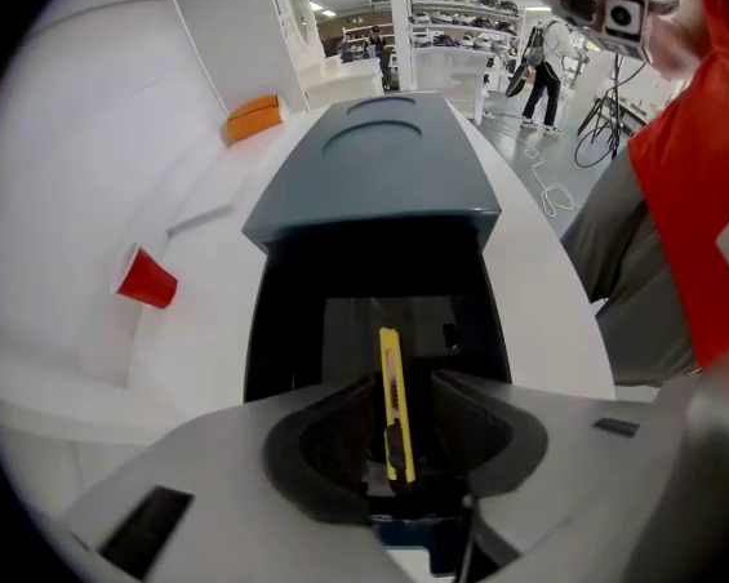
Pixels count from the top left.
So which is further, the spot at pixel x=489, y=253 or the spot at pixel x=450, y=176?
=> spot at pixel x=489, y=253
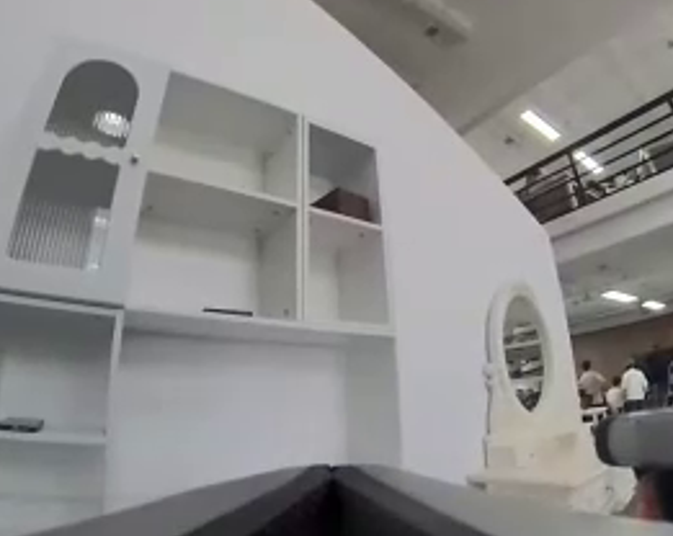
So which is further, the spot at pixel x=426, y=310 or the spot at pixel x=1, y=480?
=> spot at pixel x=426, y=310
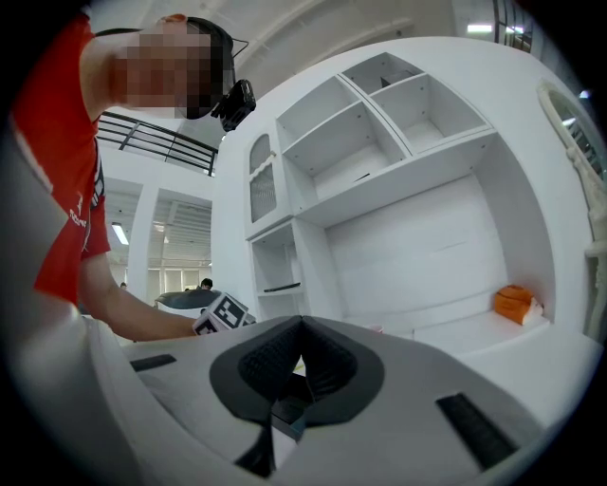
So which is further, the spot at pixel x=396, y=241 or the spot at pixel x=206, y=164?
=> spot at pixel x=206, y=164
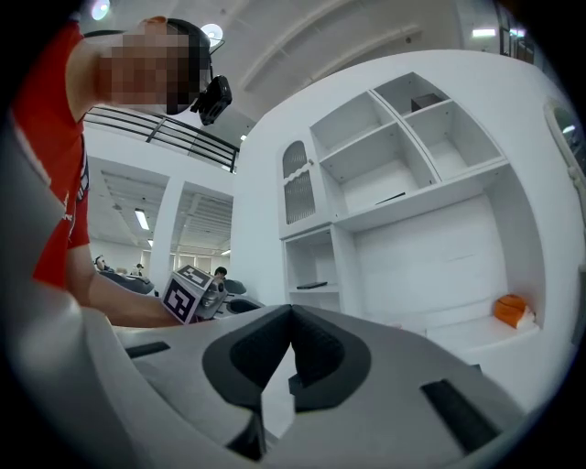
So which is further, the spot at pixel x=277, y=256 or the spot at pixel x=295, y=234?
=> spot at pixel x=277, y=256
